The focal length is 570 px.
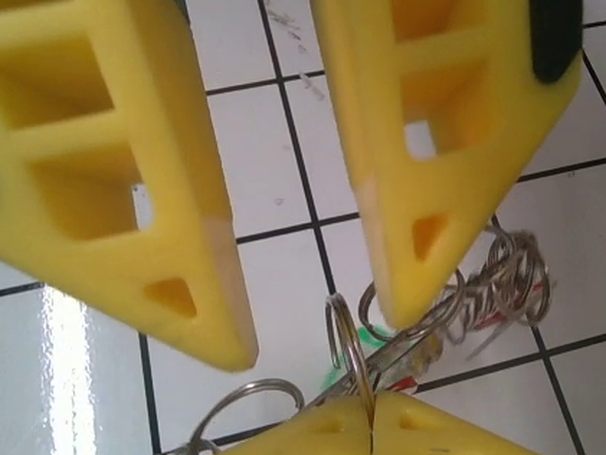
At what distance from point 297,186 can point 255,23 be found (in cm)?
12.1

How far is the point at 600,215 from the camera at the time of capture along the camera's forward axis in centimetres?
31.6

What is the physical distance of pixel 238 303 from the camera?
77 millimetres

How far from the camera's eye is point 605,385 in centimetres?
28.1

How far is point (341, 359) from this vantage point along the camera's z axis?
290 millimetres

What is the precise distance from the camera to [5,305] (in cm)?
30.9

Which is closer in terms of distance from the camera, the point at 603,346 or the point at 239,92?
the point at 603,346

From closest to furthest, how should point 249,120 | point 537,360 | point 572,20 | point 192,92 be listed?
1. point 572,20
2. point 192,92
3. point 537,360
4. point 249,120

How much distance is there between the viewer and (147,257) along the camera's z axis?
0.066m

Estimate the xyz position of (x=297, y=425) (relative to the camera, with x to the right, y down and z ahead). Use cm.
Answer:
(-0.1, 2.7, 8.0)

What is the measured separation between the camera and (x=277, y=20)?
0.374m

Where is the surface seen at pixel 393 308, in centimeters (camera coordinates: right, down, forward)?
(1.2, 1.1, 7.3)

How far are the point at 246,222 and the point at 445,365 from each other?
0.433 ft

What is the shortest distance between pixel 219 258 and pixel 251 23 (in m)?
0.332

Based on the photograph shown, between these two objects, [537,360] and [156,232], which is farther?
[537,360]

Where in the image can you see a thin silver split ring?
(349, 333)

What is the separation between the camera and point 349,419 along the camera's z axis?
0.265 ft

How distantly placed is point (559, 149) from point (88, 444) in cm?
30.3
